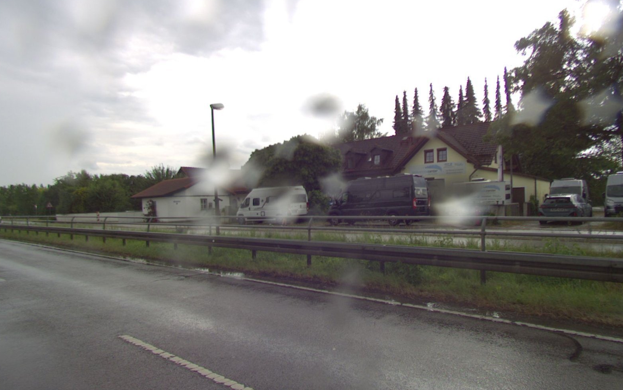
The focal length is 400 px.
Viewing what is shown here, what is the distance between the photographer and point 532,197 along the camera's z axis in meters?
29.1

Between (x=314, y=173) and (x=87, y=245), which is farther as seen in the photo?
(x=314, y=173)

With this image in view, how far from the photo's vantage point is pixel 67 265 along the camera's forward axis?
460 inches

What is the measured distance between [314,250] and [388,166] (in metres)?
29.4

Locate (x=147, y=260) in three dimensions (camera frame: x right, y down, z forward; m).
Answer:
(-5.28, 2.03, 12.70)

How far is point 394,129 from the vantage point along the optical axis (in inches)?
2129

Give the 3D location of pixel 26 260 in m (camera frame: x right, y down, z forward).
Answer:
(-9.28, 2.07, 12.90)

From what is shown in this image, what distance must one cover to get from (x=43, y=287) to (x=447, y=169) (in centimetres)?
3046

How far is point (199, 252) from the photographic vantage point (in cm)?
1234

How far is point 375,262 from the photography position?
27.6 feet

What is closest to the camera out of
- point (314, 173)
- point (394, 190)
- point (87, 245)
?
point (87, 245)

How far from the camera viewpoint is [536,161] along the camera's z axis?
42657 millimetres

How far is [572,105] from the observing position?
16.0 metres

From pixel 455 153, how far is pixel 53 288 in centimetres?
3052

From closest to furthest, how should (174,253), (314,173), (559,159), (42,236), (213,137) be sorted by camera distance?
1. (174,253)
2. (213,137)
3. (42,236)
4. (314,173)
5. (559,159)

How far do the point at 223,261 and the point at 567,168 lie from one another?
43.4m

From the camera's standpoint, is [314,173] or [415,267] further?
[314,173]

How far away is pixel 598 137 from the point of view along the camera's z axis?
20503 mm

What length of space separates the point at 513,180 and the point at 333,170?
13.7 metres

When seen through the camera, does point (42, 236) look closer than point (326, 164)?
Yes

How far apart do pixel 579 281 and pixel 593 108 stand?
37.7 feet

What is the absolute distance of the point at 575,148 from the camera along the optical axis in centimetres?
2040

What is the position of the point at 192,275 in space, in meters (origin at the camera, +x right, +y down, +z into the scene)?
(-3.36, 2.21, 11.13)
